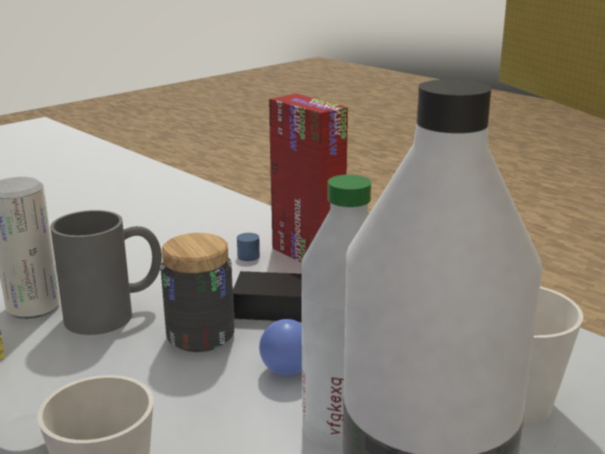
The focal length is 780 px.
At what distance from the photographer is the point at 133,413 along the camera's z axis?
1.768 feet

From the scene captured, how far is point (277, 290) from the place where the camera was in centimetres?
76.8

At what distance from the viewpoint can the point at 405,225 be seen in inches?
12.81

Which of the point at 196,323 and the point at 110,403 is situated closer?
the point at 110,403

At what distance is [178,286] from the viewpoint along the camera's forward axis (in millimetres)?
686

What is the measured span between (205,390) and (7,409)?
16.1 centimetres

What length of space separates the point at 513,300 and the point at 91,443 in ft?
0.93

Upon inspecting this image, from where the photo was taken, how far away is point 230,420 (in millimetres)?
622

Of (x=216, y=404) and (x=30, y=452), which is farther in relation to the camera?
(x=216, y=404)

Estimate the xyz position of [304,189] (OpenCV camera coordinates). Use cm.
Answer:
(0.2, -4.1, 85.1)

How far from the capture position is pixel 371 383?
34.9cm

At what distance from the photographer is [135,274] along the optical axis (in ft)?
2.84

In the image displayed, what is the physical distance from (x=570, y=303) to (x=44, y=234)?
19.15 inches

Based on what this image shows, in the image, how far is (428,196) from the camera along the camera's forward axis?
322 millimetres

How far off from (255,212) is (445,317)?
73.1 centimetres

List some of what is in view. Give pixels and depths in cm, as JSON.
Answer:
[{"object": "cap", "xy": [248, 247], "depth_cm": 88.9}, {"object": "bottle", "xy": [441, 295], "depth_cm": 31.6}, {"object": "can", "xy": [26, 250], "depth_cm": 74.4}, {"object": "jar", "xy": [197, 291], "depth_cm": 68.6}]

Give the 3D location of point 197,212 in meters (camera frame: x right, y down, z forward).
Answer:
(-0.140, -0.020, 1.038)

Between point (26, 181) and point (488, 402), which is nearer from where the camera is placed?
point (488, 402)
